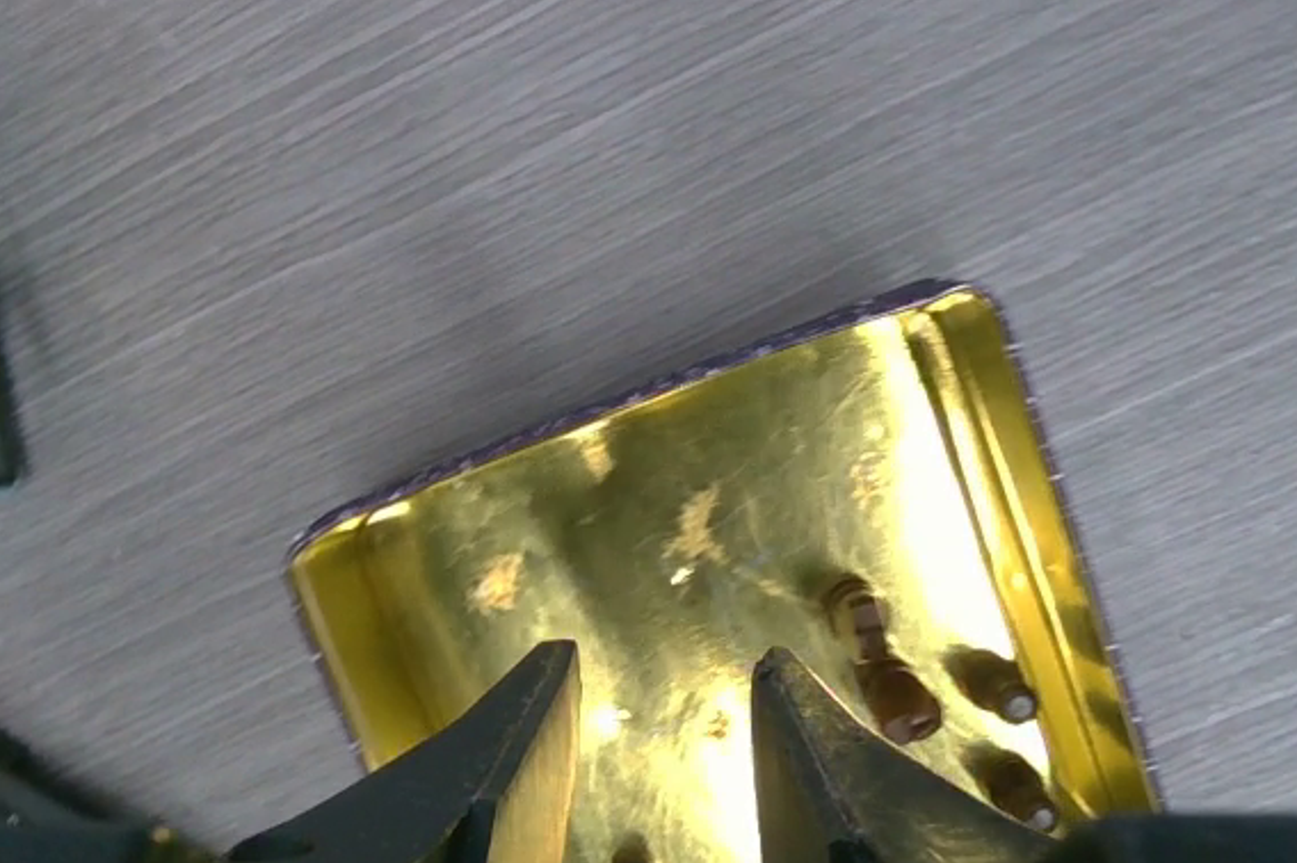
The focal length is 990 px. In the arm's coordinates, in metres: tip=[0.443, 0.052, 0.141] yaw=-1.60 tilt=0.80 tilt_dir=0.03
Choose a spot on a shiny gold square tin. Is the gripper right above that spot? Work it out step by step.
Shiny gold square tin: at (645, 535)
Where the gripper would land: (691, 580)
Gap right in the picture: about -0.012 m
Gap up in the picture: about 0.013 m
Picture right, in the arm's axes = (cos(yaw), sin(yaw)) = (cos(-1.60), sin(-1.60)) = (-0.029, -1.000)
Picture up, in the arm's axes = (-sin(yaw), cos(yaw)) = (1.000, -0.029)
Move = gap right * picture right + gap up * picture up = -0.012 * (-0.029, -1.000) + 0.013 * (1.000, -0.029) = (0.013, 0.012) m
New position = tip + move = (0.443, 0.052) + (0.013, 0.012) = (0.456, 0.064) m
Length of the move = sqrt(0.013^2 + 0.012^2) = 0.018 m
Lined up (within 0.02 m)? 0.018 < 0.02, so yes
